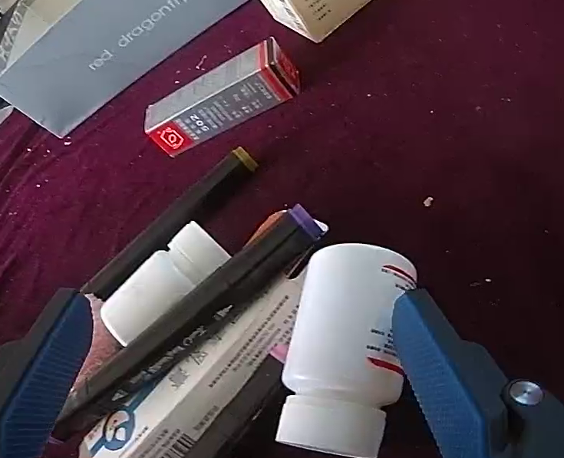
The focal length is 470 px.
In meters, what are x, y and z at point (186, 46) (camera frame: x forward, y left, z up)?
(0.386, 0.082, 0.159)

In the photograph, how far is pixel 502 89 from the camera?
0.182 meters

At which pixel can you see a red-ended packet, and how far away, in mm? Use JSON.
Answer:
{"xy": [222, 108], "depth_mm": 266}

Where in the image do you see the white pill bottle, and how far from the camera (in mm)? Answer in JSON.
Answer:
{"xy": [345, 346], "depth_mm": 129}

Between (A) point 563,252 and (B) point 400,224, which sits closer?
(A) point 563,252

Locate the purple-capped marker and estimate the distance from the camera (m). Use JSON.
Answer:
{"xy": [199, 308], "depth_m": 0.169}

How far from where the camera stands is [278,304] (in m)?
0.171

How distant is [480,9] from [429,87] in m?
0.059

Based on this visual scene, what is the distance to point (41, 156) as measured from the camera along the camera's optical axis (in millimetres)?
445

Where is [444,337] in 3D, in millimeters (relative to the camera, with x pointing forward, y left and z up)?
(95, -35, -24)

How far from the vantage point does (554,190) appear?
14.7cm

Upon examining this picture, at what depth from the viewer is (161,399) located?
0.169 m

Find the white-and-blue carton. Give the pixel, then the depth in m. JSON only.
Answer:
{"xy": [180, 415], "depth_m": 0.162}

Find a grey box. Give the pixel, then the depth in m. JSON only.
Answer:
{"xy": [142, 1], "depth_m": 0.340}

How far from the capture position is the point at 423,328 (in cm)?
10.0

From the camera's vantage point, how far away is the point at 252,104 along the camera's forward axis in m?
0.264

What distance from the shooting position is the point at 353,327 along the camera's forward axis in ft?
0.430

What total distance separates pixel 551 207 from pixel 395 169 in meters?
0.070

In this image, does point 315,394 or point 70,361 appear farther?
point 315,394

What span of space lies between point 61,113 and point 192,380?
34.5 centimetres

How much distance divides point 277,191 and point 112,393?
0.119 m

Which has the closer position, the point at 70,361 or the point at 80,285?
the point at 70,361
